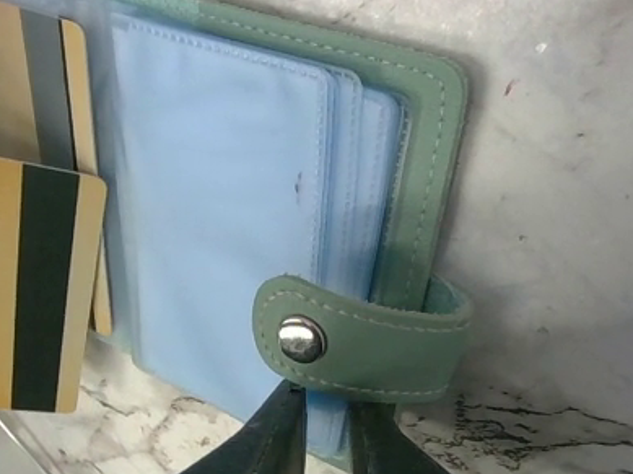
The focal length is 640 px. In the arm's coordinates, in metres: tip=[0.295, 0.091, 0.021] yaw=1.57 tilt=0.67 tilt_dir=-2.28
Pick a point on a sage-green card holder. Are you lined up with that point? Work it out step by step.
Sage-green card holder: at (233, 160)
Going straight down, the gripper lands at: (326, 394)
Gap right in the image ≈ -0.019 m
Gap up in the image ≈ 0.053 m
Image right, in the arm's axes = (cos(yaw), sin(yaw)) = (cos(1.57), sin(1.57)) = (0.001, 1.000)
Image up, in the arm's axes = (-sin(yaw), cos(yaw)) = (-1.000, 0.001)
Move = gap right × image right + gap up × image up = -0.019 × (0.001, 1.000) + 0.053 × (-1.000, 0.001) = (-0.053, -0.019) m
Target = tip + move = (0.295, 0.091) + (-0.053, -0.019) = (0.242, 0.072) m
Length of the move = √((-0.053)² + (-0.019)²) = 0.056 m
Lined up (within 0.02 m)? 0.056 ≥ 0.02, so no
